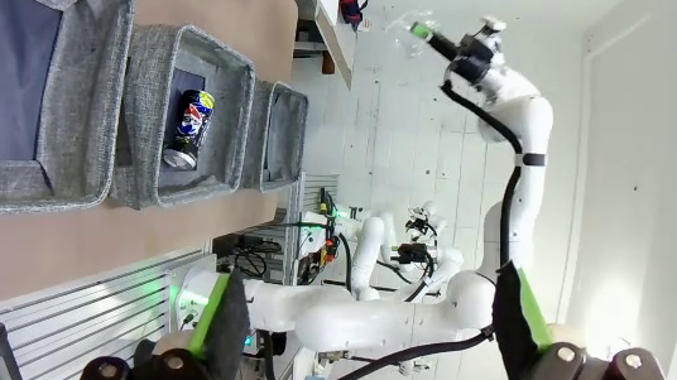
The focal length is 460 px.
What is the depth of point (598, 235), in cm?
289.8
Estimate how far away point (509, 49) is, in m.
3.476
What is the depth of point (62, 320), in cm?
59.5
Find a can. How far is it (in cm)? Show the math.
Position in the image: (181, 154)
Edges: (177, 168), (200, 91)
Size in the image = √((200 - 177)² + (168 - 91)²) = 80 px
True size ≈ 11.8 cm
Distance = focal length × true size / size in the image = 460 × 11.8 / 80 = 67.8 cm
